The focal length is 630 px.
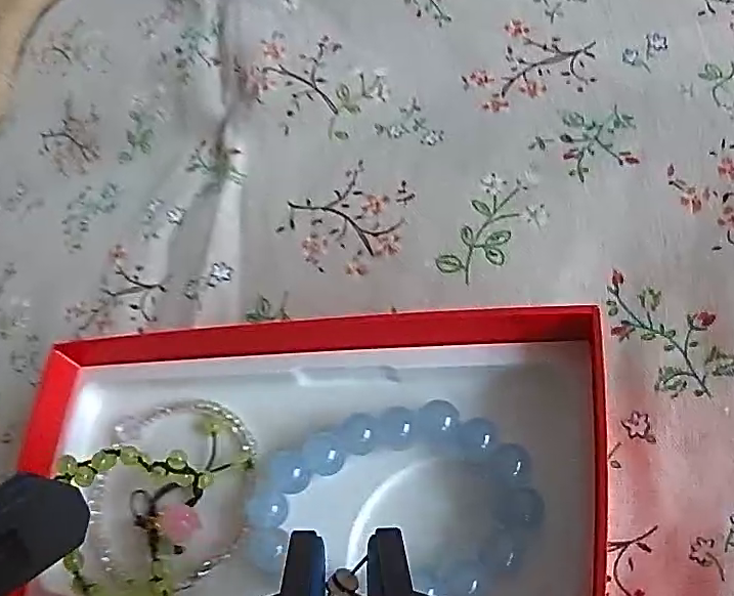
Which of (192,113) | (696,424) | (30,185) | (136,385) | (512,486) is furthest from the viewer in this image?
(30,185)

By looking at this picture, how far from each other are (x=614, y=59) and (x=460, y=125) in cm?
7.6

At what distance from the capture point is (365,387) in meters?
0.178

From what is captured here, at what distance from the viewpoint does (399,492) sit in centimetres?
16.3

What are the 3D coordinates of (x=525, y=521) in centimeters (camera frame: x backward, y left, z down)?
(-14.2, -3.9, 5.3)

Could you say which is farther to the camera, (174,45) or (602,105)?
(174,45)

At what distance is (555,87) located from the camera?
0.254m

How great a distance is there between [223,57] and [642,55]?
20.7 cm

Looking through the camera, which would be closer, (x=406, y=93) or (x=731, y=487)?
(x=731, y=487)

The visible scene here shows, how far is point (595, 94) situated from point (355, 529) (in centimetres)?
19.6

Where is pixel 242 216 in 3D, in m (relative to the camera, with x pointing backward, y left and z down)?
(-0.275, 0.055, -0.037)

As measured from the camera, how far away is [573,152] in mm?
230

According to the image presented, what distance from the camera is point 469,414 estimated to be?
6.42 inches

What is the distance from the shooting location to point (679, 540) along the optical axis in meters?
0.159

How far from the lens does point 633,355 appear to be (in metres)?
0.193

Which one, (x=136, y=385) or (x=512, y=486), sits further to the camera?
(x=136, y=385)

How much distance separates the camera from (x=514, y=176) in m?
0.234

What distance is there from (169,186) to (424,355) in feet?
0.619

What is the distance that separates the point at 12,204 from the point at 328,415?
0.318 metres

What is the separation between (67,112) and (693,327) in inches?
14.23

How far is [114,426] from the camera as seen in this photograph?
202 millimetres

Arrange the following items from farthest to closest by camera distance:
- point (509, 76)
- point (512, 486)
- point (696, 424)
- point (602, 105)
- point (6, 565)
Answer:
point (509, 76)
point (602, 105)
point (696, 424)
point (512, 486)
point (6, 565)

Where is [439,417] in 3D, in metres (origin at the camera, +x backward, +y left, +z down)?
(-0.161, -0.019, 0.031)
